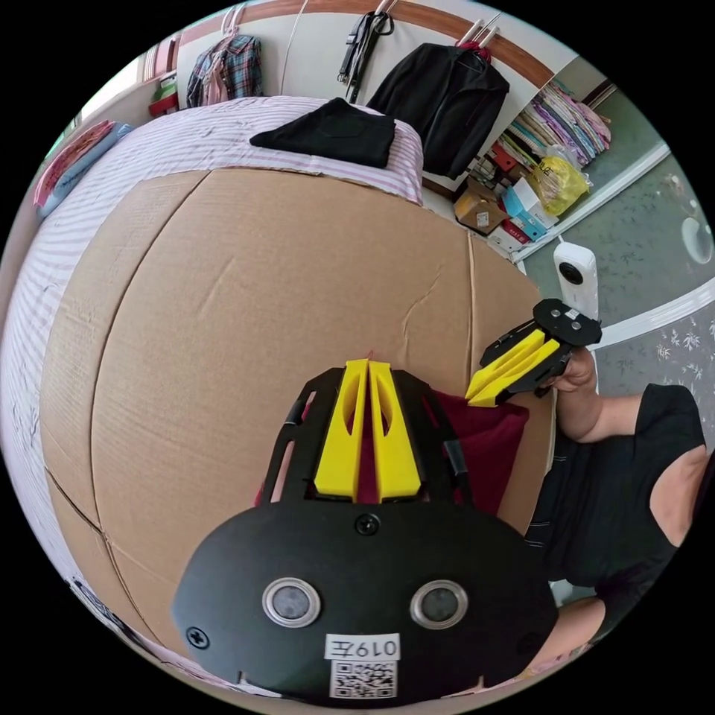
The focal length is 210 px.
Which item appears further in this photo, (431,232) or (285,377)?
(431,232)

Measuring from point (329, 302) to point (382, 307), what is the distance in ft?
0.253

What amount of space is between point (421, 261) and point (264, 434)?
36.6 centimetres

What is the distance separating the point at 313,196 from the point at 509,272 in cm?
47.0

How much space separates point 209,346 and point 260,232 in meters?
0.200

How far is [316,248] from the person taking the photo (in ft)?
0.964

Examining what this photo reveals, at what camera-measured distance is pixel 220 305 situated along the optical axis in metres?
0.248

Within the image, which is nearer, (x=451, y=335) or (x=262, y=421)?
(x=262, y=421)

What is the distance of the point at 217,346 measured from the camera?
0.238 meters

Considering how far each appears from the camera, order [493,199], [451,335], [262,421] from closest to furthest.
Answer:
1. [262,421]
2. [451,335]
3. [493,199]

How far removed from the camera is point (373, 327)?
0.290 meters

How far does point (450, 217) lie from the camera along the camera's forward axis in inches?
67.12

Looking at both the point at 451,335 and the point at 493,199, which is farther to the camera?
the point at 493,199

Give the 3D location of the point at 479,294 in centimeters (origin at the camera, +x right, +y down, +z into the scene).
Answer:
(22.8, -13.5, 35.8)

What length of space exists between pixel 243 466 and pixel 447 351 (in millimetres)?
333

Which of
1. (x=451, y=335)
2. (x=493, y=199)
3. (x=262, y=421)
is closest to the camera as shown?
(x=262, y=421)

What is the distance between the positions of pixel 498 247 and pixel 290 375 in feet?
9.083

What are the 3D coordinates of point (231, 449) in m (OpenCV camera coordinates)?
(-0.166, 0.108, 0.220)

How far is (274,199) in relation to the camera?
0.295 meters

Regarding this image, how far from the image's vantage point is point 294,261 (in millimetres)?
282

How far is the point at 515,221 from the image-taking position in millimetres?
1506

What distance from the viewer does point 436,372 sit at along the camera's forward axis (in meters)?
0.300

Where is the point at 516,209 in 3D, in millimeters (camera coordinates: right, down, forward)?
(1567, -1567, 1418)
